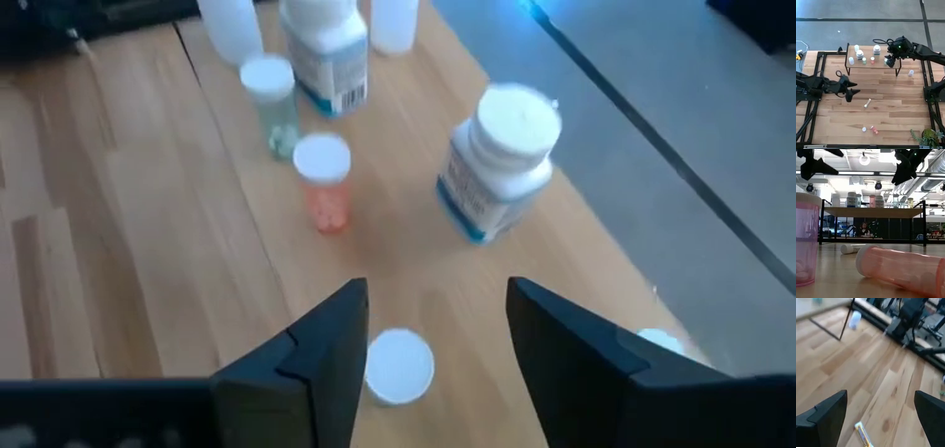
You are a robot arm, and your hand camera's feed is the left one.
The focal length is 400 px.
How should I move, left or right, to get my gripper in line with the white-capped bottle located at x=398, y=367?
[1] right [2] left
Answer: [2] left
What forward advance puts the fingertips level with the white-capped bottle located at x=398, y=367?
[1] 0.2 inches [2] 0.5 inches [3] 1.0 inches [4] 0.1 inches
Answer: [3] 1.0 inches
